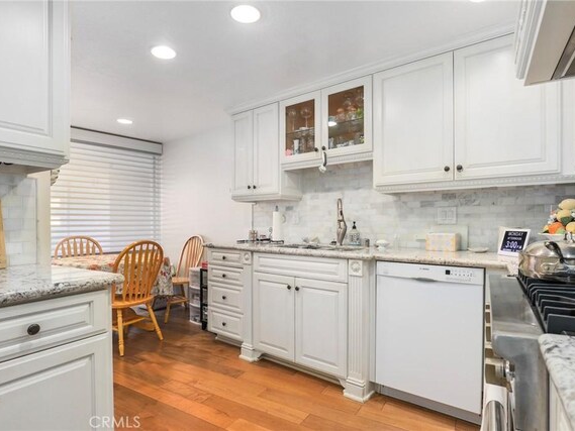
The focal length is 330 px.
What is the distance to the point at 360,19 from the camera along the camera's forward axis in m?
1.84

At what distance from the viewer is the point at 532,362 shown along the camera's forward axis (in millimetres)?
563

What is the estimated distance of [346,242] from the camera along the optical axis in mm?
2787

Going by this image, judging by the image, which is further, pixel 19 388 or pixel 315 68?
pixel 315 68

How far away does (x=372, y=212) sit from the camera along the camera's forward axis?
2.71 metres

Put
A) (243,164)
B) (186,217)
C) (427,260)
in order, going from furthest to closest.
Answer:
(186,217) → (243,164) → (427,260)

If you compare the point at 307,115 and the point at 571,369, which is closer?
the point at 571,369

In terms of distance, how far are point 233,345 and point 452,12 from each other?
2.94 meters

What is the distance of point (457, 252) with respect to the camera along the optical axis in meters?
2.14

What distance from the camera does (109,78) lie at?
2634mm

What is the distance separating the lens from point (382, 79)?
2323mm

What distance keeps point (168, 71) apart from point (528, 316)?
265 cm

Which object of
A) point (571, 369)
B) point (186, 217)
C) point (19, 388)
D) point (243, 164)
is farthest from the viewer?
point (186, 217)

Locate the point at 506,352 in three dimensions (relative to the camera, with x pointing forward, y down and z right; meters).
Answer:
(0.59, 0.25, 0.40)

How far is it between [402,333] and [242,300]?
136 cm

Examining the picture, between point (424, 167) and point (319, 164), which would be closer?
point (424, 167)

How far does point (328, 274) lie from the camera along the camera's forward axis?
2235 mm

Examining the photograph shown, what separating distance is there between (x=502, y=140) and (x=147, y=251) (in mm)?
2813

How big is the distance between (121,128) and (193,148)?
86 cm

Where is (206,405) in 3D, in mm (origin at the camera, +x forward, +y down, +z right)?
(2041, 1170, -497)

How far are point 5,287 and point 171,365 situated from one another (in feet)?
5.84

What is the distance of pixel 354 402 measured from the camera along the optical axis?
2.06m

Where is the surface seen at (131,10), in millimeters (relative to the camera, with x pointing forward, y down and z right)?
(1790, -1101, -834)
